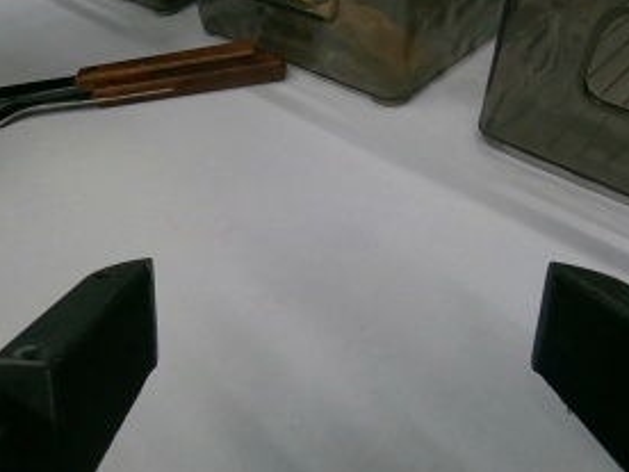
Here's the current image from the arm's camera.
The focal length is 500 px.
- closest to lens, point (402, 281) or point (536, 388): point (536, 388)
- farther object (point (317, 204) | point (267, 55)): point (267, 55)
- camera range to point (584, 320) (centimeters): 8.5
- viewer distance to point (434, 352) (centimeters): 14.5
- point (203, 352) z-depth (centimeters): 15.0
